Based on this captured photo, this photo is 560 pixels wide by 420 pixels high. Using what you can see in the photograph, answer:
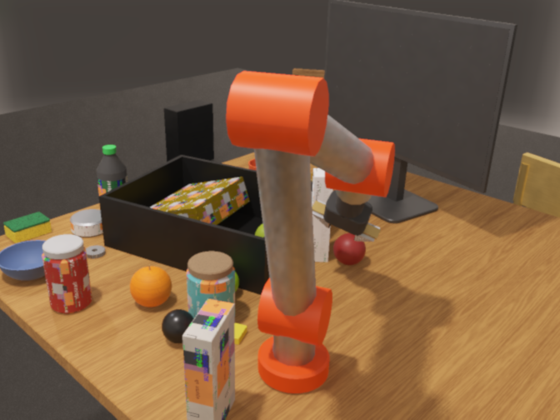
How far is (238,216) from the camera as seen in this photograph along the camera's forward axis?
4.697 ft

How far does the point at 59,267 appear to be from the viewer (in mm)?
1002

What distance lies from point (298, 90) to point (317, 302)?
346 millimetres

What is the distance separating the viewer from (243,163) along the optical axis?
69.65 inches

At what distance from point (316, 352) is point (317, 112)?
1.425ft

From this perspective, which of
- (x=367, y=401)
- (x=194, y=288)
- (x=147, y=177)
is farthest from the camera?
(x=147, y=177)

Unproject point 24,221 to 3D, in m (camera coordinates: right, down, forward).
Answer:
(-0.577, 0.025, 1.307)

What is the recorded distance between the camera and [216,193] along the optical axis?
4.209 feet

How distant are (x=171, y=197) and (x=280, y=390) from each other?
618 millimetres

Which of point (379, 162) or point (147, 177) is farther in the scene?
point (147, 177)

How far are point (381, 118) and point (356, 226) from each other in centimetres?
51.3

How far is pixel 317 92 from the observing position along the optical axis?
623 millimetres

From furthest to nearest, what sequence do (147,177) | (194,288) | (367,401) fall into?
(147,177), (194,288), (367,401)

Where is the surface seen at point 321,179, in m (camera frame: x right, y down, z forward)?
(0.081, -0.060, 1.169)

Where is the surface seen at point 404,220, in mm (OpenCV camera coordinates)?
(298, 25, 1432)

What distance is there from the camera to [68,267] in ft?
3.31

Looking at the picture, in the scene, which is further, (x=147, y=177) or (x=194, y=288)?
(x=147, y=177)

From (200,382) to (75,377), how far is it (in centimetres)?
29.1

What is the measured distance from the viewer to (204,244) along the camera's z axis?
3.754ft

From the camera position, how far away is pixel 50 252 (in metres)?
1.00

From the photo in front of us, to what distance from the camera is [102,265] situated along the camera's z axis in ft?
3.96

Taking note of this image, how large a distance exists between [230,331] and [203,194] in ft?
1.82
